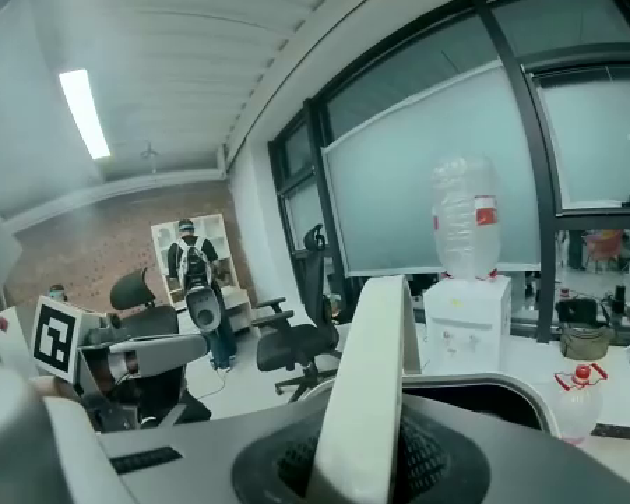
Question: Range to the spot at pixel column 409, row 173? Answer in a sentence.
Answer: The camera sees the spot at pixel column 409, row 173 at a depth of 136.5cm.

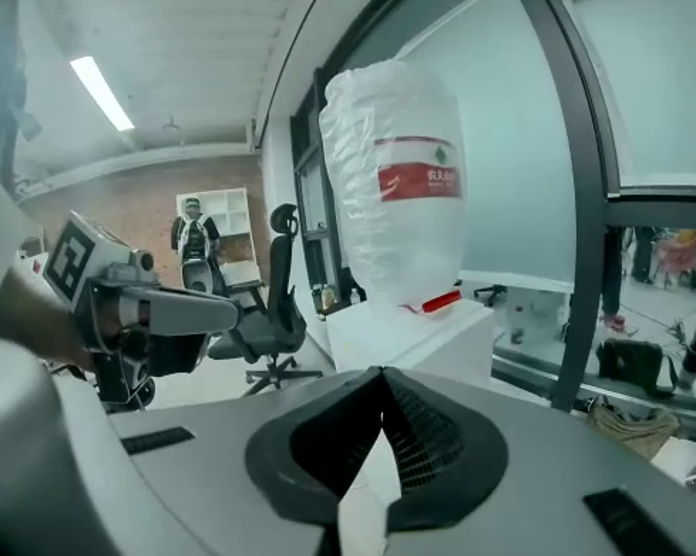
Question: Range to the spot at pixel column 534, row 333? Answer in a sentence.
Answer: The camera sees the spot at pixel column 534, row 333 at a depth of 79.0cm.

